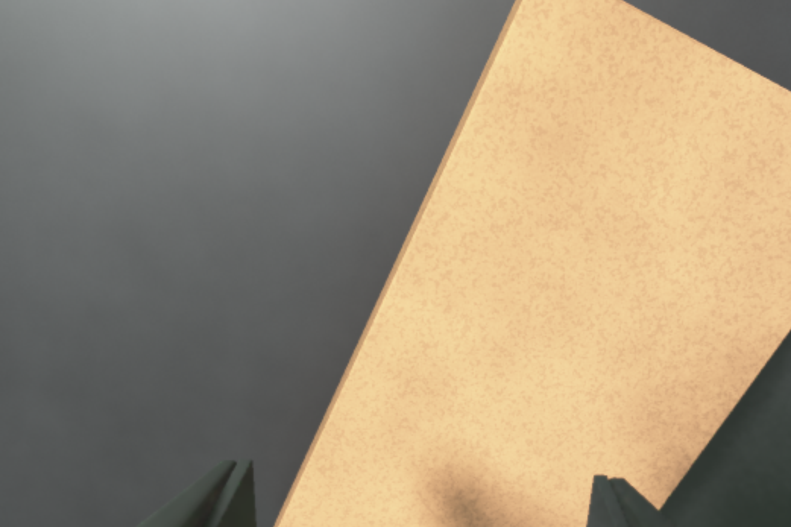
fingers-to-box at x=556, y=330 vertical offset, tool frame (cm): 0.7 up
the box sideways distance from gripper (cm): 3.6 right
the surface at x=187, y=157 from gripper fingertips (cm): 15.6
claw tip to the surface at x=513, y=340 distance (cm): 8.3
